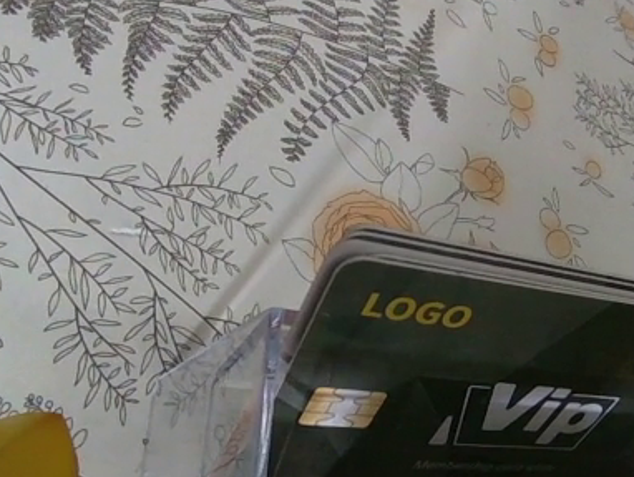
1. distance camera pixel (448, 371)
10.0 cm
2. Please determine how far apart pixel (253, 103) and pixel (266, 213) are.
3.7 cm
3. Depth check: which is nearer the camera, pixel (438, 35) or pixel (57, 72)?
Pixel (57, 72)
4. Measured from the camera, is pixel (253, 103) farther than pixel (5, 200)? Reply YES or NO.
YES
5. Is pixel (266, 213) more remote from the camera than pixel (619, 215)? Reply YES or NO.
NO
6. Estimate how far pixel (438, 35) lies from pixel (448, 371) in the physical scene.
17.9 cm
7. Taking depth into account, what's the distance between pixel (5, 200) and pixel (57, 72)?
4.0 cm
